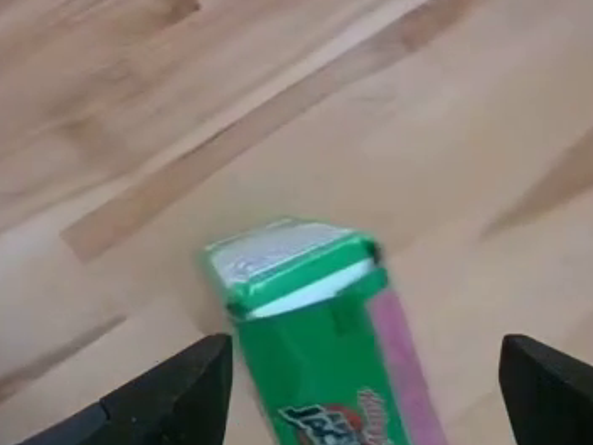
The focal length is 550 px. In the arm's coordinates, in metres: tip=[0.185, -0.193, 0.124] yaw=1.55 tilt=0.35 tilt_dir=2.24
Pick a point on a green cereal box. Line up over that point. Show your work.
Green cereal box: pixel (329, 400)
Spot straight below the gripper: (345, 337)
Error right in the picture ≈ -0.004 m
Error up in the picture ≈ -0.015 m
Picture right, in the arm's axes = (cos(yaw), sin(yaw)) = (cos(1.55), sin(1.55)) = (0.021, 1.000)
Picture up, in the arm's axes = (-sin(yaw), cos(yaw)) = (-1.000, 0.021)
Move = error right × picture right + error up × picture up = -0.004 × (0.021, 1.000) + (-0.015) × (-1.000, 0.021) = (0.015, -0.004) m
New position = tip + move = (0.185, -0.193) + (0.015, -0.004) = (0.200, -0.197) m
Distance to move = √(0.015² + (-0.004)²) = 0.016 m
Lined up before moving (within 0.02 m)? 0.016 < 0.02, so yes
